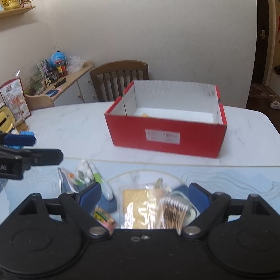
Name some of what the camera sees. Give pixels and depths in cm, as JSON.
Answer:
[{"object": "small green-and-pink pack", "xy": [104, 217], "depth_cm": 28.0}, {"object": "cluttered sideboard", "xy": [73, 84], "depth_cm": 95.3}, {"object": "red open shoebox", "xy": [170, 138], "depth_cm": 36.9}, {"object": "pale blue mat", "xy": [246, 183], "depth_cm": 30.4}]

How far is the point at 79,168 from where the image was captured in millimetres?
364

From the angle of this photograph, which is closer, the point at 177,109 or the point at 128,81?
the point at 177,109

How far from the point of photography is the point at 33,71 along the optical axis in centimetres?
86.4

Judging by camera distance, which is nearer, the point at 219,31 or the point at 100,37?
the point at 219,31

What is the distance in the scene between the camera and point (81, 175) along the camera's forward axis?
0.365 metres

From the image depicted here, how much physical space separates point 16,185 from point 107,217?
0.357 metres

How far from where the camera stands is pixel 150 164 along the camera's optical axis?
392 millimetres

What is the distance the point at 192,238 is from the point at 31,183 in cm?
49.4

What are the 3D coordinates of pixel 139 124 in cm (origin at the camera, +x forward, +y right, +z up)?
(37.0, 0.0, 3.5)

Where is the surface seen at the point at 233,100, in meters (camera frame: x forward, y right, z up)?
(1.207, 0.811, 0.361)

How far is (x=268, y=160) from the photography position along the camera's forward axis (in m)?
0.334

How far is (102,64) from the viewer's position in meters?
1.129

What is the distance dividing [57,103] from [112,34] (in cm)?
67.5

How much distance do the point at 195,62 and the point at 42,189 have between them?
122.0 centimetres

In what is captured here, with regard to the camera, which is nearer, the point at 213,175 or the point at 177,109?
the point at 213,175

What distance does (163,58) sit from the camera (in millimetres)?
1093

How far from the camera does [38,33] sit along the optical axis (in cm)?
87.2
